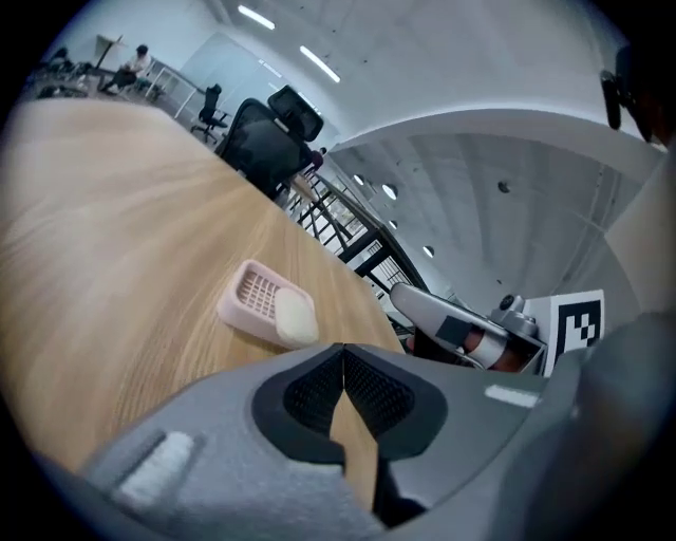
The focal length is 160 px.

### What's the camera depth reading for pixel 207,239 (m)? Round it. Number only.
0.19

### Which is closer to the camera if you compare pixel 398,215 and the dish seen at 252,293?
dish seen at 252,293

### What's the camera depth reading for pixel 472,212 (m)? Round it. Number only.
3.51

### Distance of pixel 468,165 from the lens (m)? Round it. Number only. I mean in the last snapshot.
2.49

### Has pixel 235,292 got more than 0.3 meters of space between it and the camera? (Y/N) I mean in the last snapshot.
N

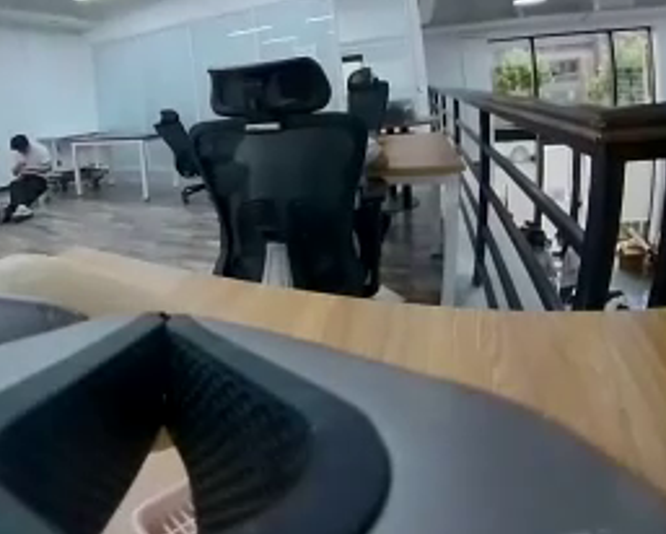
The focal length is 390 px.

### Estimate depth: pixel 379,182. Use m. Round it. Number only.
1.43

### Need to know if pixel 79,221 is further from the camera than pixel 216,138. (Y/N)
Y

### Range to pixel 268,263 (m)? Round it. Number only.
1.16

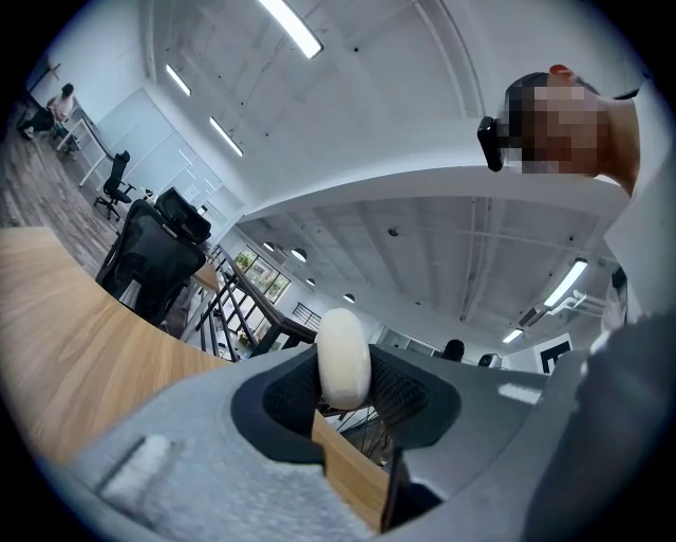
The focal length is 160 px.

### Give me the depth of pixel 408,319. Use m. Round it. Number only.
5.72

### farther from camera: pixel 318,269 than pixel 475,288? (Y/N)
Y

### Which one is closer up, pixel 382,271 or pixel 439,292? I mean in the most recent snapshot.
pixel 439,292

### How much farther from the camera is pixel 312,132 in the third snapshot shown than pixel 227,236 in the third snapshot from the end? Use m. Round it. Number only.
2.27

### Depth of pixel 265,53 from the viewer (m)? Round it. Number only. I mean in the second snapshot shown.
4.59

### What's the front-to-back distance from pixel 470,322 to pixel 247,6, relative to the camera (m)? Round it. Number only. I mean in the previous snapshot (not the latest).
3.79

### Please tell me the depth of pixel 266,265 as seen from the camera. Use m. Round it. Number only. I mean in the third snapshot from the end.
0.26

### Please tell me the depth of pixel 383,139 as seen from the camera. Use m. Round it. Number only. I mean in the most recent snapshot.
1.96

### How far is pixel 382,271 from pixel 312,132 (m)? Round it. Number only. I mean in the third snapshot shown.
4.58

